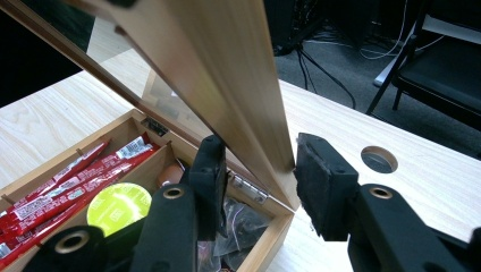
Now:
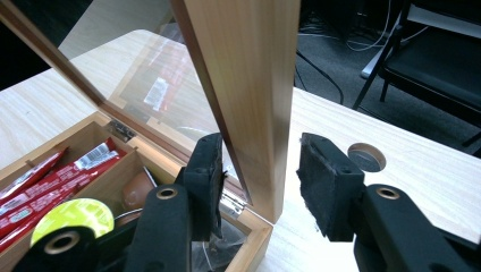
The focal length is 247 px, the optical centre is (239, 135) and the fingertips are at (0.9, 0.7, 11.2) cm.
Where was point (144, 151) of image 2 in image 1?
[177, 144]
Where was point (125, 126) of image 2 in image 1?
[158, 122]
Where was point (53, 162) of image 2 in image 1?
[99, 151]
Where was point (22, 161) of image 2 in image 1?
[72, 149]
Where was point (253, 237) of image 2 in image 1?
[276, 222]
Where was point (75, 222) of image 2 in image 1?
[120, 203]
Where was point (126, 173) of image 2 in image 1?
[160, 164]
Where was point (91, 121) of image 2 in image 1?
[129, 117]
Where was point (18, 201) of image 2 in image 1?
[72, 182]
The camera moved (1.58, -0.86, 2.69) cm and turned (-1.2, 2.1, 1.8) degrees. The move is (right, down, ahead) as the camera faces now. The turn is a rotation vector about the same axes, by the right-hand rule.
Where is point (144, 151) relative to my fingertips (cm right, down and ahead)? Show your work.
Same point in image 1: (177, 144)
Lens distortion: small
Without the rotation = (177, 144) rotated by (1.2, -2.1, -1.8) degrees = (168, 141)
Disparity in x = 168 - 144 = 24 px
Pixels from centre = 168 - 239 = -71 px
Depth = (focal length · move right - pixels from centre · move ahead) / disparity = (247 · 1.58 - (-71) · 2.69) / 24 = (390.26 - (-190.99)) / 24 = 581.25 / 24 = 24.2 cm
Right of the camera = (x - centre x) · depth / focal length = (144 - 239) · 24.2 / 247 = -9.3 cm
Down from the camera = (y - centre y) · depth / focal length = (151 - 135) · 24.2 / 247 = 1.6 cm
From the fingertips = (right, down, depth) - fingertips = (-9.3, 1.6, 24.2) - (0.9, 0.7, 11.2) = (-10.2, 0.9, 13.0) cm
Would the fingertips close on that exact spot? no
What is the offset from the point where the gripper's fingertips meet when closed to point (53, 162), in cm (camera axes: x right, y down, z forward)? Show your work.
Same point in image 1: (99, 151)
Lens distortion: small
Without the rotation = (99, 151) rotated by (1.2, -2.1, -1.8) degrees = (87, 151)
Disparity in x = 87 - 53 = 34 px
Pixels from centre = 87 - 239 = -152 px
Depth = (focal length · move right - pixels from centre · move ahead) / disparity = (247 · 1.58 - (-152) · 2.69) / 34 = (390.26 - (-408.88)) / 34 = 799.14 / 34 = 23.5 cm
Right of the camera ≈ -17.9 cm
Down from the camera ≈ 2.6 cm
From the fingertips = (right, down, depth) - fingertips = (-17.9, 2.6, 23.5) - (0.9, 0.7, 11.2) = (-18.8, 1.9, 12.3) cm
Would the fingertips close on that exact spot? no
